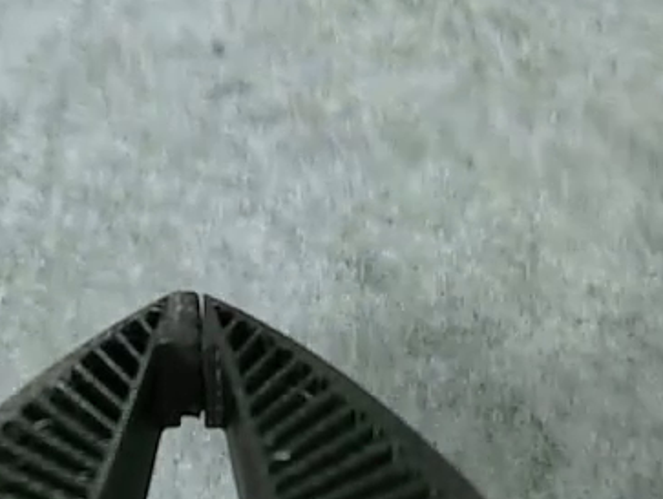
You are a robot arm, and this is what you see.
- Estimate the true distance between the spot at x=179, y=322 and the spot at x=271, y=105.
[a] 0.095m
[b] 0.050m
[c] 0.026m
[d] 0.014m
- a
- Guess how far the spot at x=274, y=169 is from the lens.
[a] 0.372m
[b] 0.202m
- b
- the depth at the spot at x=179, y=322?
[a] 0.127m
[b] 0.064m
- a
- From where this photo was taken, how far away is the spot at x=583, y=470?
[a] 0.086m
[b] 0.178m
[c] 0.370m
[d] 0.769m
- b
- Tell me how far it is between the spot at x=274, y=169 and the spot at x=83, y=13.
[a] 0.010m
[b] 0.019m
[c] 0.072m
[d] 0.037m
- c
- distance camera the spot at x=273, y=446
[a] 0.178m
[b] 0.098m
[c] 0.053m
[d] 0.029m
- b
